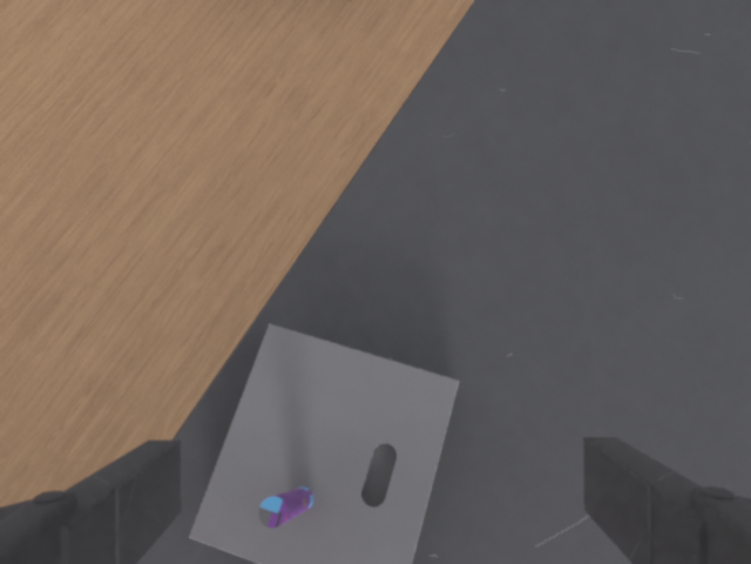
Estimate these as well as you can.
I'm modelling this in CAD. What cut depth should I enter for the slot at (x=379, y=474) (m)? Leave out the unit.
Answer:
0.007
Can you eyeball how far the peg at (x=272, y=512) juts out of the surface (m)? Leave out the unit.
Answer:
0.046
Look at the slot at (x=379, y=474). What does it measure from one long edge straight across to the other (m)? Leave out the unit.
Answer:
0.009
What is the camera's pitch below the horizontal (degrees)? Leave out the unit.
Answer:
72
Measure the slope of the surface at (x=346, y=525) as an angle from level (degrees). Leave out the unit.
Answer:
0
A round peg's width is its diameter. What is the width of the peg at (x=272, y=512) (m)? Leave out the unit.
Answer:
0.009
